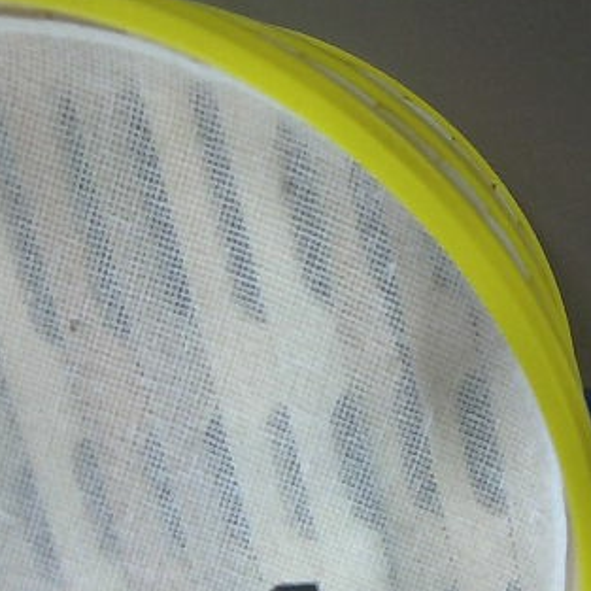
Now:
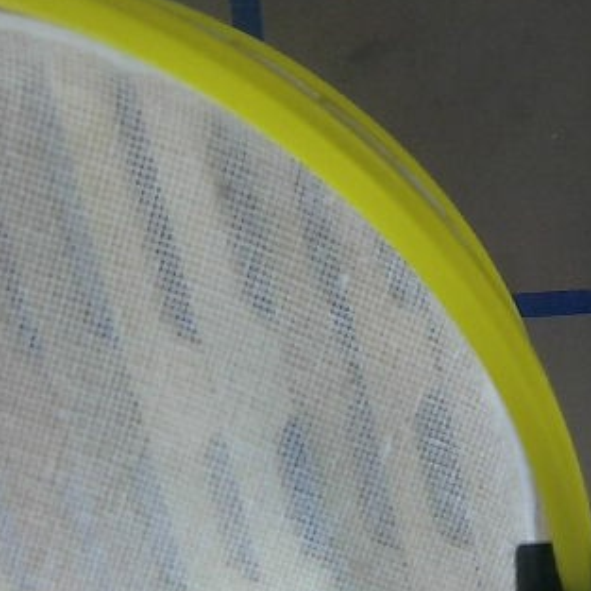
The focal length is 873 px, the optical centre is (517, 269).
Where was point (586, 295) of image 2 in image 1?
out of view
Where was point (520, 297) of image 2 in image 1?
out of view
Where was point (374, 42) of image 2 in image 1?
out of view
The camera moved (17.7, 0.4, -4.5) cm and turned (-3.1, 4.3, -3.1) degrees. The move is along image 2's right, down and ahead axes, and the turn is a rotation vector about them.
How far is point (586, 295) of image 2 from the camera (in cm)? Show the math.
Same point in image 1: out of view, so can't triangulate
Depth by eye ≈ 33.5 cm
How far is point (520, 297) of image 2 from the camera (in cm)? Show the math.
Same point in image 1: out of view, so can't triangulate
Depth by eye ≈ 33.3 cm
